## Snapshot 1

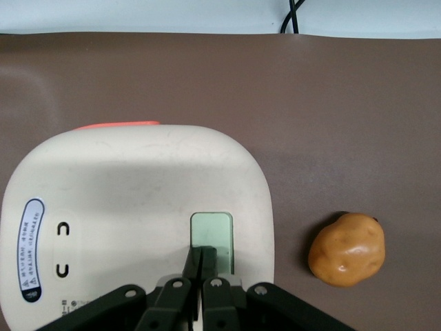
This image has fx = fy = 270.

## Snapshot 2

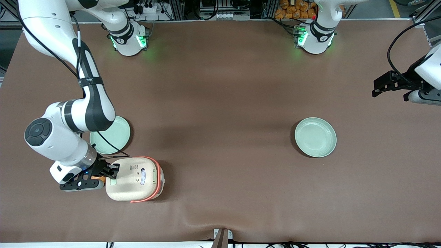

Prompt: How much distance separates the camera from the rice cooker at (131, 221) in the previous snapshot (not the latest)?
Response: The image puts the rice cooker at (131, 221) in the previous snapshot (not the latest) at a depth of 16.1 cm.

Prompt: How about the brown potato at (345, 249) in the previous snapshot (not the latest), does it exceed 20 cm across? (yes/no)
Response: No

